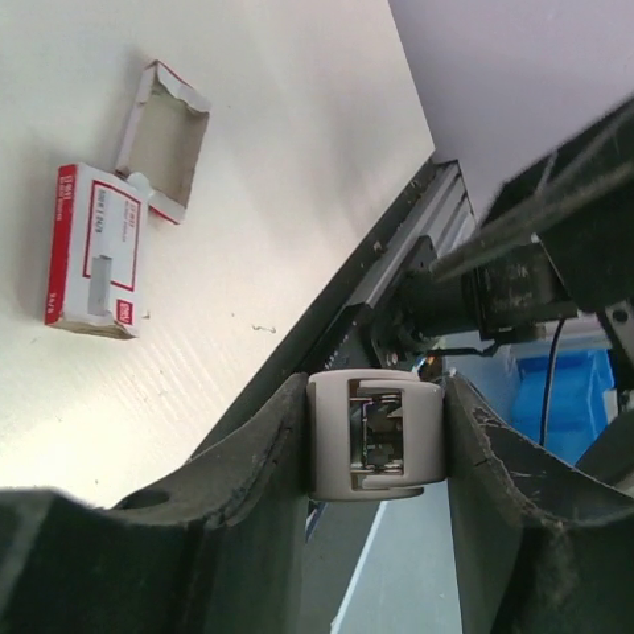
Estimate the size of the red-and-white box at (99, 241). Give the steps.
True size ~ 6.9 cm
Endpoints: (91, 334), (106, 172)
Size in the image = sqrt((106 - 91)**2 + (334 - 172)**2) = 163 px
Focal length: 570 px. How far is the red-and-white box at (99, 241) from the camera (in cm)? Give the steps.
Depth = focal length * true size / size in the image = 570 * 6.9 / 163 = 24.1 cm
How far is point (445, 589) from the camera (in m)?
0.526
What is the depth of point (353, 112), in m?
0.510
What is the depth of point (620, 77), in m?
0.658
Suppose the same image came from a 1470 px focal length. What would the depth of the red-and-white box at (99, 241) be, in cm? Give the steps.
Depth = focal length * true size / size in the image = 1470 * 6.9 / 163 = 62.2 cm
